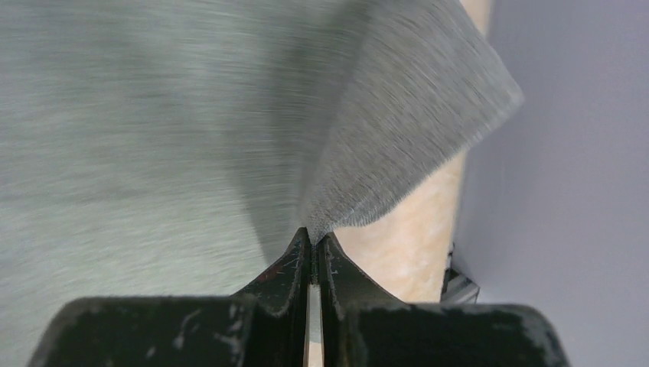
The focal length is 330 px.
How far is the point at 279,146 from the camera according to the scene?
18.5cm

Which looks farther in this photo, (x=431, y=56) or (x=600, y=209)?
(x=600, y=209)

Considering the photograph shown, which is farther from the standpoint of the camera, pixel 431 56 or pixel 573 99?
pixel 573 99

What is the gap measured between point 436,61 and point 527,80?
0.543ft

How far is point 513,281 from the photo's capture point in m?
0.376

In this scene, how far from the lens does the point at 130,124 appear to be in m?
0.141

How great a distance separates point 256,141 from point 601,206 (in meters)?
0.272

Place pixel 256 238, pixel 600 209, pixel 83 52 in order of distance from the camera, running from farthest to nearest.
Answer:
pixel 600 209, pixel 256 238, pixel 83 52

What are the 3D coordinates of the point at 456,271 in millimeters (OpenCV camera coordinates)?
(178, 116, 447)

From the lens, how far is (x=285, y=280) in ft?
0.278

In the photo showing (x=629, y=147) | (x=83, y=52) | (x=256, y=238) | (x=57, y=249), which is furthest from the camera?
(x=629, y=147)

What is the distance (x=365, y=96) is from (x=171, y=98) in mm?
89

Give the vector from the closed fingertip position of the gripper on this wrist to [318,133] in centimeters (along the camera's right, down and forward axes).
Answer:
(0.1, -4.9, 3.4)

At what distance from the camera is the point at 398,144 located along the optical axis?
0.514ft

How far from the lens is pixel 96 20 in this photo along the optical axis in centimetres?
12.0

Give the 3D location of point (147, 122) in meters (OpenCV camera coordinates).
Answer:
(-0.078, -0.028, 0.145)

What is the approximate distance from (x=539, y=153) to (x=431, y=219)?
0.358ft

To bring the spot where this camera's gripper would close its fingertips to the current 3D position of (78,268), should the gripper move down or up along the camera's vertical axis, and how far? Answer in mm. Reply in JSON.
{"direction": "down", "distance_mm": 20}

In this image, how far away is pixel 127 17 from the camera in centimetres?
12.4

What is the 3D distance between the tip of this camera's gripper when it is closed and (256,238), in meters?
0.071

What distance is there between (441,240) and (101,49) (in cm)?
30.9

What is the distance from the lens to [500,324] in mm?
32

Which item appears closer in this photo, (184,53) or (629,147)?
(184,53)

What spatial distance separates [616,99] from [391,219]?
0.176 meters

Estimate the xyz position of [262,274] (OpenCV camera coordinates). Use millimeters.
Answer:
(-17, 24, 89)

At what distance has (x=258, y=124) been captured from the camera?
172 millimetres

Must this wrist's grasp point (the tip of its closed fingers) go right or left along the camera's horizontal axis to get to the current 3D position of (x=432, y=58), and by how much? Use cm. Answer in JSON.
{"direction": "right", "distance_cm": 5.4}
